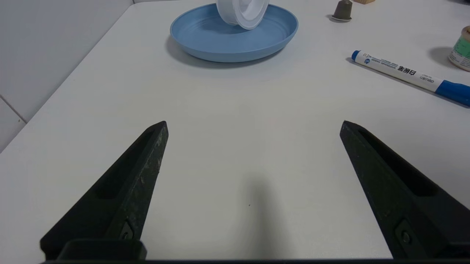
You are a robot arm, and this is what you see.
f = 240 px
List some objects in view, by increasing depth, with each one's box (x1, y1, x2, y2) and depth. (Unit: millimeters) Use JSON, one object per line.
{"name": "blue whiteboard marker", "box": [352, 51, 470, 106], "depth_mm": 252}
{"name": "blue plate", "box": [170, 4, 298, 62], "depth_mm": 399}

